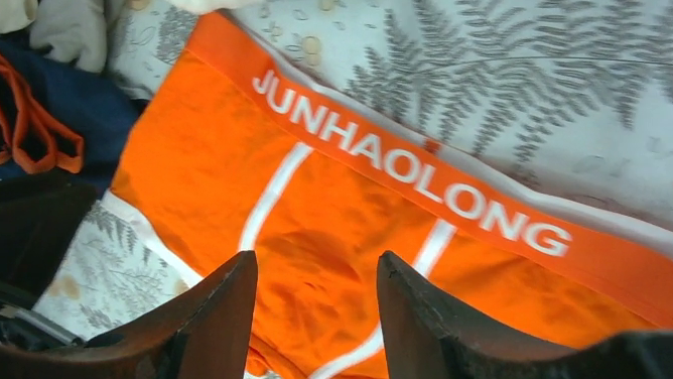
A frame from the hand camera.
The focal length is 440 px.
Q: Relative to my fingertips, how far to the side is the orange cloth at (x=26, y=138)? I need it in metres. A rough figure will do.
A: 0.21m to the left
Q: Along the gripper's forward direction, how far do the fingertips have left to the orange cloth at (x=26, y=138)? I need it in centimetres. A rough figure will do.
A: 16cm
